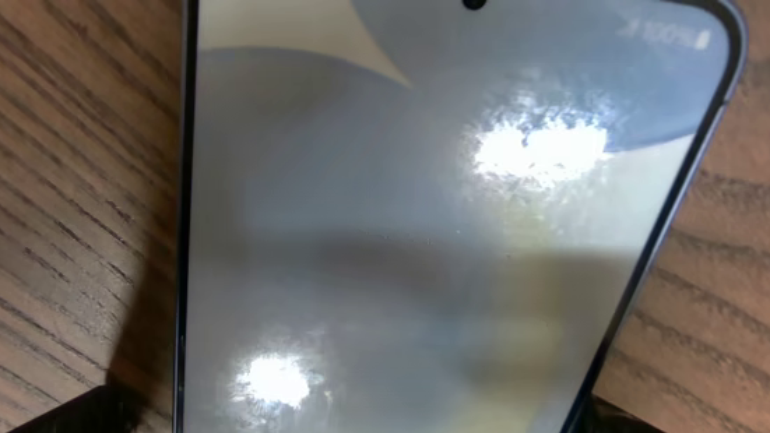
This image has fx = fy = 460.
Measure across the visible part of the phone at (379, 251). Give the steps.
Actual size ≈ 8.7 cm
Endpoints: (180, 251), (654, 251)
Size in pixels = 654 - 180 = 474 px
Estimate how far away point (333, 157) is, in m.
0.077
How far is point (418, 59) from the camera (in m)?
0.071
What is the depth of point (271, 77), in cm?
7.2
